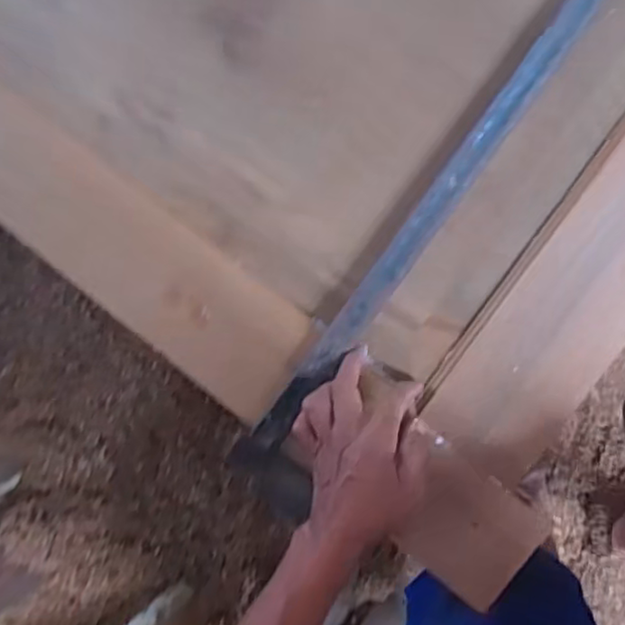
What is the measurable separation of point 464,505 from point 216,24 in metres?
0.518

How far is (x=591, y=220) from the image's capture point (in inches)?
21.59

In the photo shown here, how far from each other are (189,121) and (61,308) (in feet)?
1.539

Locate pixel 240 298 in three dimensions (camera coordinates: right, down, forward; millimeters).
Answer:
(-63, -19, 667)

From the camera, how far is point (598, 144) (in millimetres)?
534

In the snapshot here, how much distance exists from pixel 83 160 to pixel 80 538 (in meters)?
0.481

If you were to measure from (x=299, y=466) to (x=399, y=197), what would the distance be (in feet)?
0.899

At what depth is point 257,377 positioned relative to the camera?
66.4 cm

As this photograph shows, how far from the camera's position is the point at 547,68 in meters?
0.532

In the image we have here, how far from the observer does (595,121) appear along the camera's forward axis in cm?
52.8

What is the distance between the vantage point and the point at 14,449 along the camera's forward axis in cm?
95.0

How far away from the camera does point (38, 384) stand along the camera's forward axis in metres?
0.988

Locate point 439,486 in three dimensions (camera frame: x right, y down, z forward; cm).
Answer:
(12.1, 15.3, 59.8)

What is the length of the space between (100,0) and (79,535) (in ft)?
2.075

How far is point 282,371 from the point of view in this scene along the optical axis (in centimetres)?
64.8

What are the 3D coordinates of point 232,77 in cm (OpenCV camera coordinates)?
(-7.4, -23.9, 65.4)

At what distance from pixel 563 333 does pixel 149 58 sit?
19.21 inches

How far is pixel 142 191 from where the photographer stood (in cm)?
68.1
